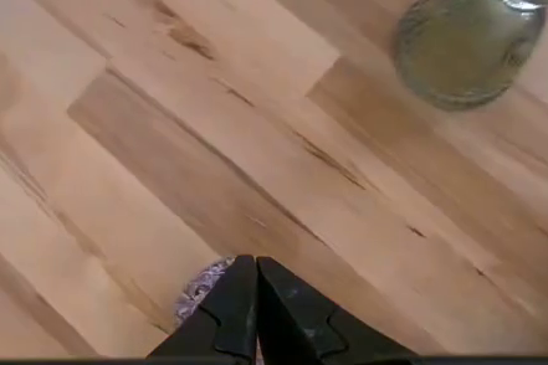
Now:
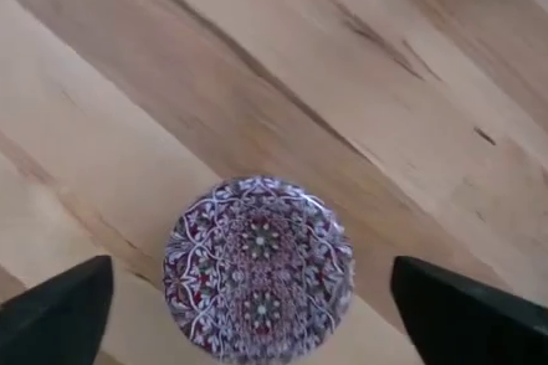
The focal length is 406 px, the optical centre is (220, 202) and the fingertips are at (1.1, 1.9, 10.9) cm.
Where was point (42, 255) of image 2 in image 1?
[93, 308]
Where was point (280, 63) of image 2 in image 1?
[263, 177]
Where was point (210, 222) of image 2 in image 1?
[207, 287]
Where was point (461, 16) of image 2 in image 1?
[393, 148]
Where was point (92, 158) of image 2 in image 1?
[131, 240]
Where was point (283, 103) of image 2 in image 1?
[267, 206]
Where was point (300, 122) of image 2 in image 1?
[279, 219]
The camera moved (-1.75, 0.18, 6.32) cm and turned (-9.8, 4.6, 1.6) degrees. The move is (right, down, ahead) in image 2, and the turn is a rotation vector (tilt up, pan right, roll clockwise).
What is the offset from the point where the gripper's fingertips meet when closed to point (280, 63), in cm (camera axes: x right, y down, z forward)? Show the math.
Match in image 1: (263, 177)
Lens distortion: small
Without the rotation = (263, 177) rotated by (9.8, -4.6, -1.6) degrees = (229, 105)
Parallax in x = 229 - 280 = -51 px
Pixels from centre = 229 - 220 = 9 px
Depth = (focal length · move right - pixels from centre · move ahead) / parallax = (406 · (-1.75) - 9 · 6.32) / (-51) = (-710.5 - 56.88) / (-51) = -767.38 / (-51) = 15.0 cm
Right of the camera = (x - centre x) · depth / focal length = (280 - 220) · 15.0 / 406 = 2.2 cm
Down from the camera = (y - centre y) · depth / focal length = (63 - 202) · 15.0 / 406 = -5.1 cm
Offset = (right, down, depth) - fingertips = (2.2, -5.1, 15.0) - (1.1, 1.9, 10.9) = (1.1, -7.0, 4.1) cm
Between the fingers? no
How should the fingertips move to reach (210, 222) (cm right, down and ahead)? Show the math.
Match in image 1: (207, 287)
Lens distortion: small
Without the rotation = (207, 287) rotated by (9.8, -4.6, -1.6) degrees = (176, 217)
Parallax in x = 176 - 210 = -34 px
Pixels from centre = 176 - 220 = -44 px
Depth = (focal length · move right - pixels from centre · move ahead) / parallax = (406 · (-1.75) - (-44) · 6.32) / (-34) = (-710.5 - (-278.08)) / (-34) = -432.42 / (-34) = 12.7 cm
Right of the camera = (x - centre x) · depth / focal length = (210 - 220) · 12.7 / 406 = -0.3 cm
Down from the camera = (y - centre y) · depth / focal length = (222 - 202) · 12.7 / 406 = 0.6 cm
Offset = (right, down, depth) - fingertips = (-0.3, 0.6, 12.7) - (1.1, 1.9, 10.9) = (-1.4, -1.3, 1.8) cm
Between the fingers? no
